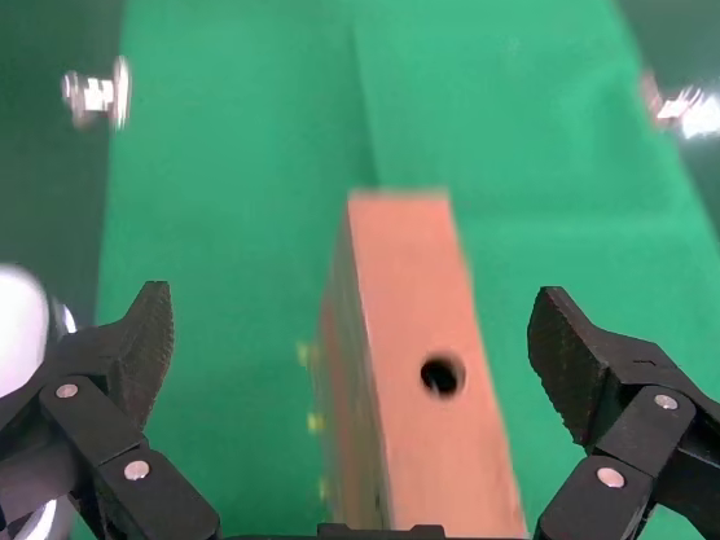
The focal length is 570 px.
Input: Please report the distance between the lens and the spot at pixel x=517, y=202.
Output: 0.568 metres.
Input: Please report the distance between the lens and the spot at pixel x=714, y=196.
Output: 0.596 metres.
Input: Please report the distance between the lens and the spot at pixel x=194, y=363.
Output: 0.471 metres.
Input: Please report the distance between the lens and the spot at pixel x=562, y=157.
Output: 0.589 metres.
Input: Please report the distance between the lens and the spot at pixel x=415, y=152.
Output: 0.574 metres.
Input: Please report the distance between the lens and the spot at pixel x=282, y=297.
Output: 0.502 metres.
